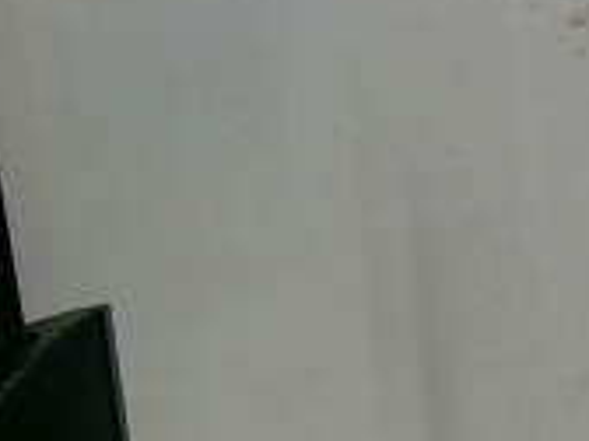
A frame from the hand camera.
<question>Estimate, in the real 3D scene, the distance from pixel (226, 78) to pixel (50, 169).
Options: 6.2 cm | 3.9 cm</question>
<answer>6.2 cm</answer>
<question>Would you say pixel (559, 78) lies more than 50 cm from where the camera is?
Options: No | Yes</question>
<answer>No</answer>
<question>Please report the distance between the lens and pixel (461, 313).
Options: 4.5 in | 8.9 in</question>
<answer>8.9 in</answer>
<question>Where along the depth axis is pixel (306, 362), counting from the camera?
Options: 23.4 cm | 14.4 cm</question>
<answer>23.4 cm</answer>
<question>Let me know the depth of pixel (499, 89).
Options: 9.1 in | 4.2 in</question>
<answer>9.1 in</answer>
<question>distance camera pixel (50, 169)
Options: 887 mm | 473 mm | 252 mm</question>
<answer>252 mm</answer>
